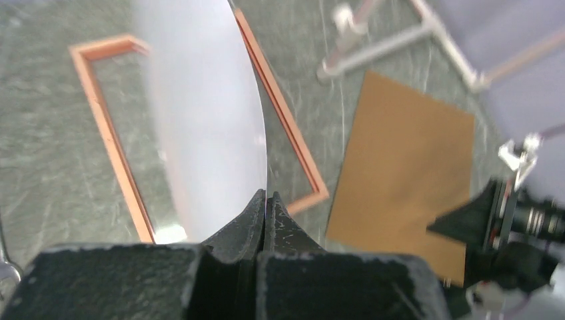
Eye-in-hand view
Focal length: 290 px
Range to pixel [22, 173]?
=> It's about 465mm away.
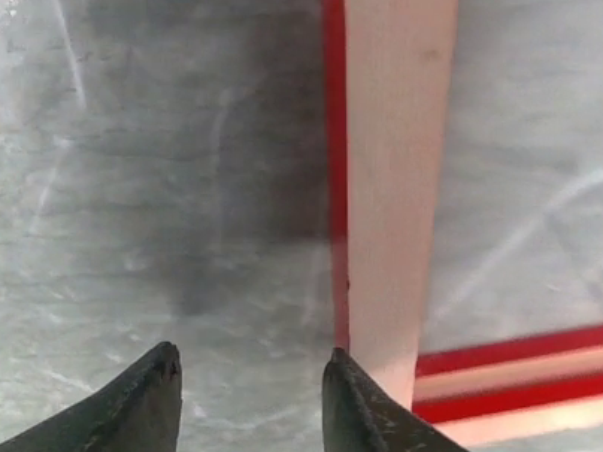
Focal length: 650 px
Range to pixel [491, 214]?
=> It's about 149mm away.
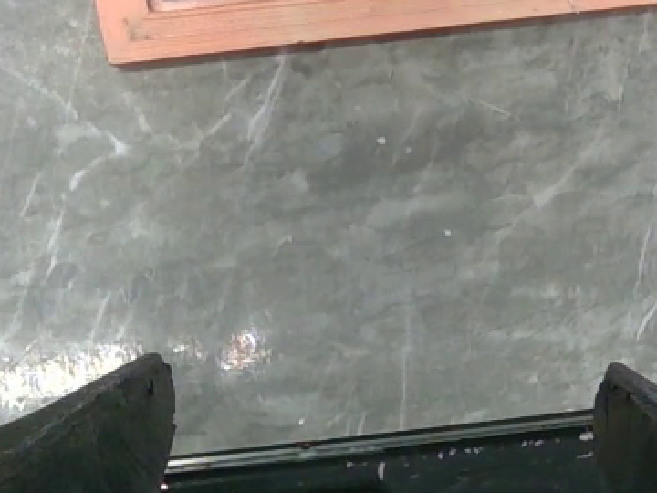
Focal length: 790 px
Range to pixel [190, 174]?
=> It's about 294mm away.
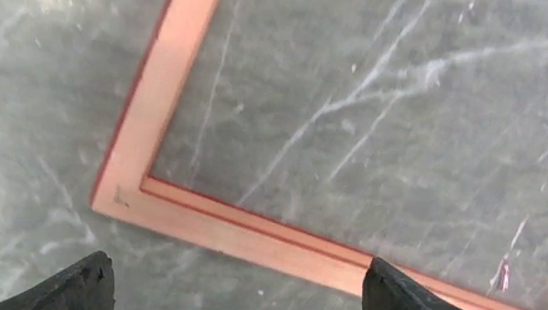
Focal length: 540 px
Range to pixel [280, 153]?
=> It's about 270mm away.
